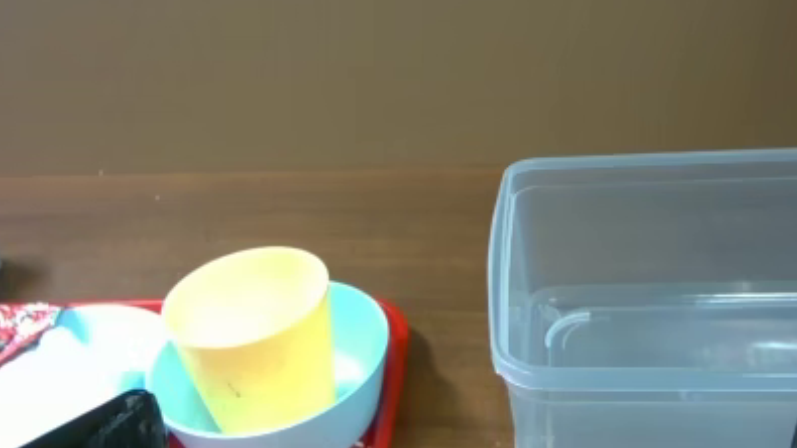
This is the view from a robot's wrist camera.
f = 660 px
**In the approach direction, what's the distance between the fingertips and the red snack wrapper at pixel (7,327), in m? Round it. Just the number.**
0.25

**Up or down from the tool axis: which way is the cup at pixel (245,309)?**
down

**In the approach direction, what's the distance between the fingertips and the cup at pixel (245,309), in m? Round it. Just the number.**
0.19

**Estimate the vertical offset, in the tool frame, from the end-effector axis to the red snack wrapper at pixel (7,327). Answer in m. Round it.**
down: 0.18

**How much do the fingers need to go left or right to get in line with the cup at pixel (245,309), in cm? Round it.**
left: 11

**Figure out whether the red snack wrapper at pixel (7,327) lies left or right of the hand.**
left

